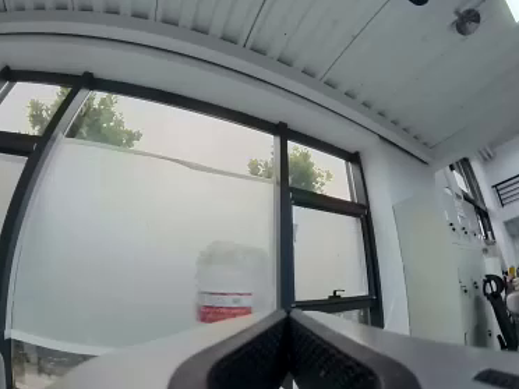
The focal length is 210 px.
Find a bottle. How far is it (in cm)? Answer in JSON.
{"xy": [228, 280], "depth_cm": 62.7}
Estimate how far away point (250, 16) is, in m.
1.172
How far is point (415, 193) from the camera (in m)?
2.028
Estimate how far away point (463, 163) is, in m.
5.146
